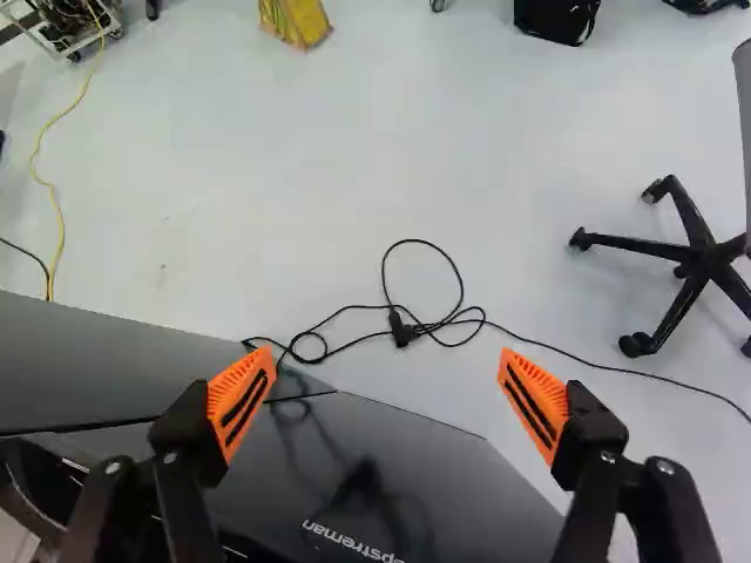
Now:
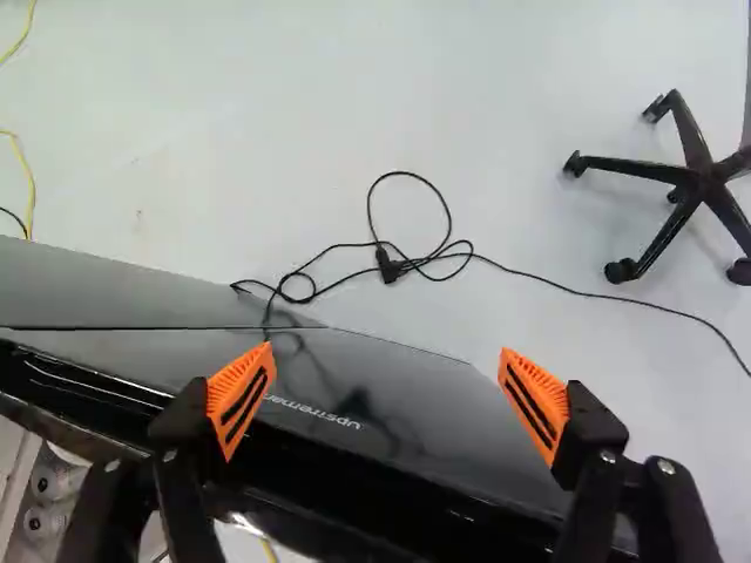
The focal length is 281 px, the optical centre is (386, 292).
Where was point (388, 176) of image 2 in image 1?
[403, 243]
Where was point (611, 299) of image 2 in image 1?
[628, 373]
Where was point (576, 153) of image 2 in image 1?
[581, 229]
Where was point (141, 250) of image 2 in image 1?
[159, 302]
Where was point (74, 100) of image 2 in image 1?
[116, 160]
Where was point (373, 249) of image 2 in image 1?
[386, 312]
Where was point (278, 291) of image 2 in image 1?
[289, 350]
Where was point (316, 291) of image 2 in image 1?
[327, 352]
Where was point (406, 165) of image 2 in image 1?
[419, 234]
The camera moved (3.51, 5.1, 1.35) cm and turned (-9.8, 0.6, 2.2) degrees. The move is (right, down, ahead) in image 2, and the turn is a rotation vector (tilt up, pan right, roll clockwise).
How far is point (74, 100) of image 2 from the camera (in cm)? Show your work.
Match in image 1: (116, 160)
Lens distortion: too large to triangulate
Depth ≈ 123.9 cm
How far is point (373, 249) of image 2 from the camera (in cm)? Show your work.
Match in image 1: (386, 312)
Lens distortion: small
With the camera's turn undone = (386, 312) rotated by (9.8, -0.6, -2.2) degrees = (383, 264)
Parallax in y = 264 − 249 = 15 px
Pixels from centre = 264 − 292 = -28 px
Depth = (focal length × move down − pixels from centre × move ahead) / parallax = (281 × 5.1 − (-28) × 1.35) / 15 = (1433.1 − (-37.8)) / 15 = 1470.9 / 15 = 98.1 cm
